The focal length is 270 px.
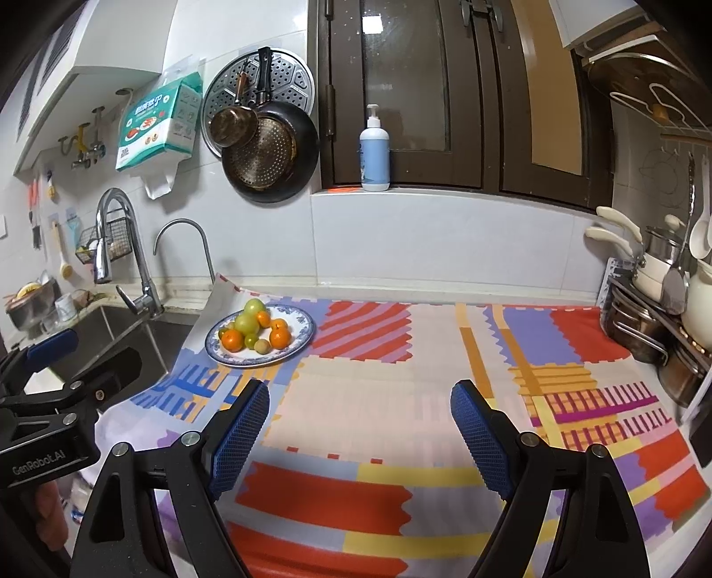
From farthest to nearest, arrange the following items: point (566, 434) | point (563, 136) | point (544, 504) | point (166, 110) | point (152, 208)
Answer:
1. point (152, 208)
2. point (563, 136)
3. point (166, 110)
4. point (566, 434)
5. point (544, 504)

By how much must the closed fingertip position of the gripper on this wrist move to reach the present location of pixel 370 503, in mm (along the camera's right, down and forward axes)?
(9, 164, 97)

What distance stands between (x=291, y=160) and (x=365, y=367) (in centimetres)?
40.3

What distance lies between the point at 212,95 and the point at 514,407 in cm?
85.4

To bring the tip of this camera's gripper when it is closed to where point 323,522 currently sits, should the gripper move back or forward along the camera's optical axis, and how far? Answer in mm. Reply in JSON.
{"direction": "forward", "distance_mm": 76}

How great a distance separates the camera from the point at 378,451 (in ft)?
0.94

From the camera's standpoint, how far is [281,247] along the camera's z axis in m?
0.60

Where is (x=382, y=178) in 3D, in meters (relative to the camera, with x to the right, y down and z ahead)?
(0.046, -0.257, 0.508)

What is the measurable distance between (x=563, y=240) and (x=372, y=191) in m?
0.44

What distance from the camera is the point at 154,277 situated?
0.70 metres

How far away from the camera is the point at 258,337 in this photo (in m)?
0.51

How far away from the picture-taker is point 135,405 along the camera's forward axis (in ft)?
1.04

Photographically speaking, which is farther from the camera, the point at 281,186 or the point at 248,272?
the point at 248,272

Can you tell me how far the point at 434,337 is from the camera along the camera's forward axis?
0.49 metres

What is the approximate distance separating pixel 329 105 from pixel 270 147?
0.17 m

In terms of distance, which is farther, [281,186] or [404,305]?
[404,305]

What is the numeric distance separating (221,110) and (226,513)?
63.0 cm

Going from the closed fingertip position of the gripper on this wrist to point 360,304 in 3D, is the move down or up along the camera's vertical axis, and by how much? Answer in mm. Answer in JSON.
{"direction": "up", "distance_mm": 39}

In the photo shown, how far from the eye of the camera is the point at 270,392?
14.86 inches

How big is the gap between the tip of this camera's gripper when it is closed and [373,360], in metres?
0.32

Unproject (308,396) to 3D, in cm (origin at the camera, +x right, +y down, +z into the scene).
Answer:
(-7.4, 12.9, 37.2)

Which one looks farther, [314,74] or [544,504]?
[314,74]

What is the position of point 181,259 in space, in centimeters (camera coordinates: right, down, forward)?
(-51.0, -13.3, 65.5)

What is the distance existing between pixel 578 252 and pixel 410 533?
64.7cm

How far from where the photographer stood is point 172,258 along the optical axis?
65.8 cm

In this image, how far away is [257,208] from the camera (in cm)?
55.9

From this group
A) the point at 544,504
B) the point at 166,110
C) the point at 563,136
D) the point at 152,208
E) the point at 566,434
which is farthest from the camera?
the point at 152,208
